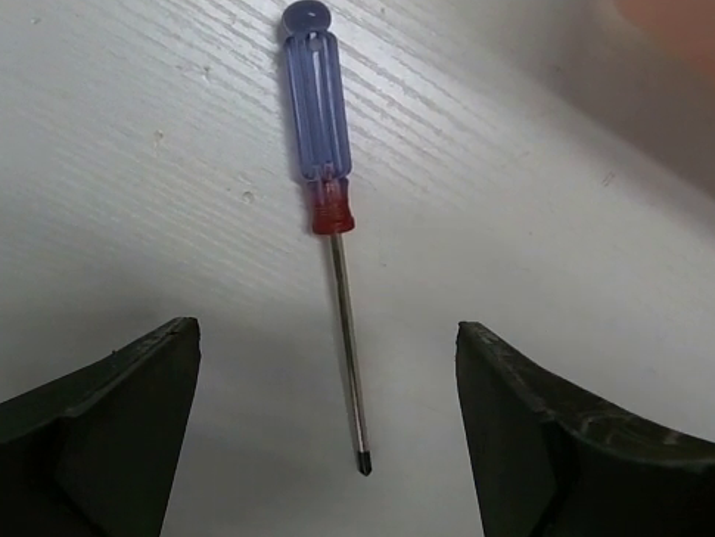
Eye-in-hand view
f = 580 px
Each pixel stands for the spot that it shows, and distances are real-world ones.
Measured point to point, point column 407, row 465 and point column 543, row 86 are 16 cm apart.
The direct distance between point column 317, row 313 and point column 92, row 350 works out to 8 cm.
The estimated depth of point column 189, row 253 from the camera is 19 cm.
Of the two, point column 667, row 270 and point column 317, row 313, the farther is point column 667, row 270.
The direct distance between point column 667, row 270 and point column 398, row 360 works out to 12 cm.
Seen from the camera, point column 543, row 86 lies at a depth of 22 cm.
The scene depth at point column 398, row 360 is 22 cm.
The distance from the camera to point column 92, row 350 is 19 cm.
